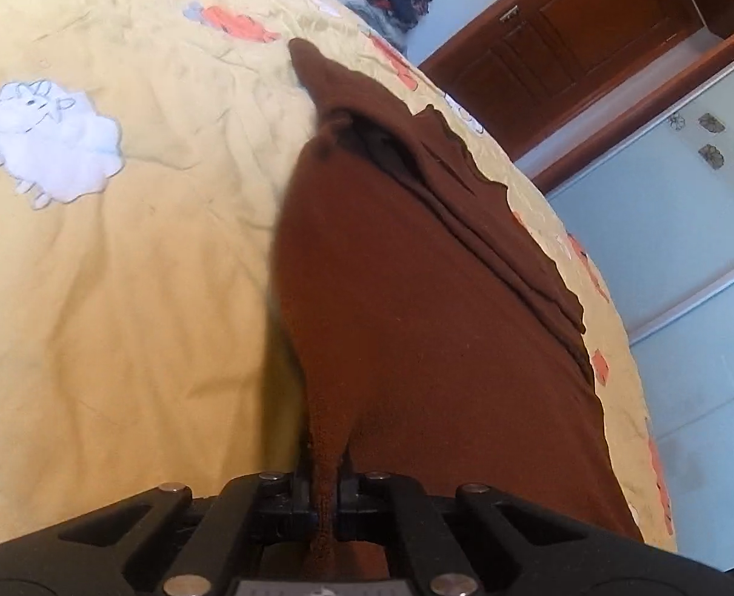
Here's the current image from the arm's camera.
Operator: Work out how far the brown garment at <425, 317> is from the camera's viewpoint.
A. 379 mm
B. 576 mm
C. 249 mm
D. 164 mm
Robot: C.
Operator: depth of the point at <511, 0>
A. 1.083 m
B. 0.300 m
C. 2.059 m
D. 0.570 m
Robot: C.
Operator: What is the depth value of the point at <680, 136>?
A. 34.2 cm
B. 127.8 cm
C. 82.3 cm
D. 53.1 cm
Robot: B.
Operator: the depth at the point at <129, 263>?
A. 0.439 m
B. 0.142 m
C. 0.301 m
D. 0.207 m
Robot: B.
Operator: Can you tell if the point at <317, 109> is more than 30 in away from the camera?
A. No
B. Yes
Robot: A.
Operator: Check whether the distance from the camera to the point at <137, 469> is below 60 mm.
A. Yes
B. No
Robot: B.
